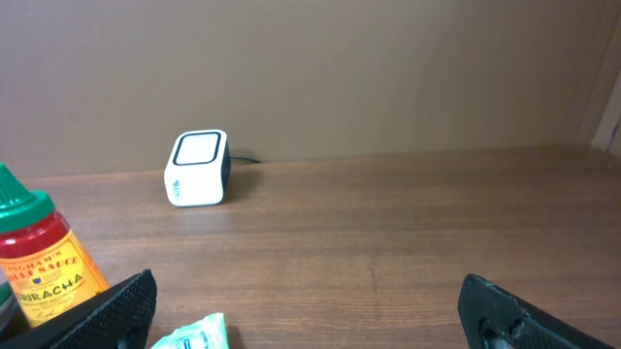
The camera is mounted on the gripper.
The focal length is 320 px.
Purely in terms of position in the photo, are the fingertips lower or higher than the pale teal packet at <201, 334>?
Higher

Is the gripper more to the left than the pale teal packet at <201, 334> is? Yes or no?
No

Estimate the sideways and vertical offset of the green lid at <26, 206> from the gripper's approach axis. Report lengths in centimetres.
19.6 centimetres to the left, 4.0 centimetres down

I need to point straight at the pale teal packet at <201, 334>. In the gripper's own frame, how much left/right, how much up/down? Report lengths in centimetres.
8.7 centimetres to the left, 15.5 centimetres down

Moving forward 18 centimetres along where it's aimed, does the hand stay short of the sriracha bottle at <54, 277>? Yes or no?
No

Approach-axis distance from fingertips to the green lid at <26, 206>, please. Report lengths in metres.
Roughly 0.114 metres

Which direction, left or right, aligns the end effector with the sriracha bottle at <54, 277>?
Left

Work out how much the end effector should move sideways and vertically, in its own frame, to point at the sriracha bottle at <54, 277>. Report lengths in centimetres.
19.1 centimetres to the left, 9.8 centimetres down

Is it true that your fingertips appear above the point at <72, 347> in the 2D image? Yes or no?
Yes

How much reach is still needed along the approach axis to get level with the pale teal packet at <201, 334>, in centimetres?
Roughly 10.5 centimetres

